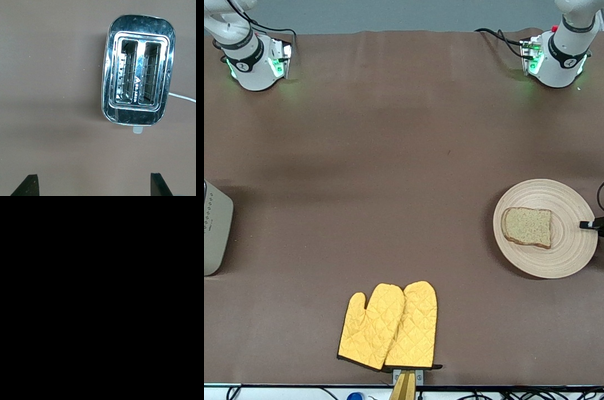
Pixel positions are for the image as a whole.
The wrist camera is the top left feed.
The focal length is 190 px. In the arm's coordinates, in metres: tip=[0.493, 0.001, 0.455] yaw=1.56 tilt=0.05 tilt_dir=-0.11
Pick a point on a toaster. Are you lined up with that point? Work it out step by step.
Toaster: pixel (139, 83)
Where the gripper would land: (102, 112)
Offset right in the image ≈ 0.086 m
Offset up in the image ≈ 0.068 m
Image right, in the arm's axes = (cos(yaw), sin(yaw)) = (cos(1.56), sin(1.56)) = (0.011, 1.000)
Image up, in the arm's axes = (-sin(yaw), cos(yaw)) = (-1.000, 0.011)
Move = offset right × image right + offset up × image up = 0.086 × (0.011, 1.000) + 0.068 × (-1.000, 0.011) = (-0.067, 0.087) m
Goal = tip + move = (0.493, 0.001) + (-0.067, 0.087) = (0.426, 0.088) m
Length of the move = √((-0.067)² + 0.087²) = 0.110 m
Lined up (within 0.02 m)? 0.110 ≥ 0.02, so no
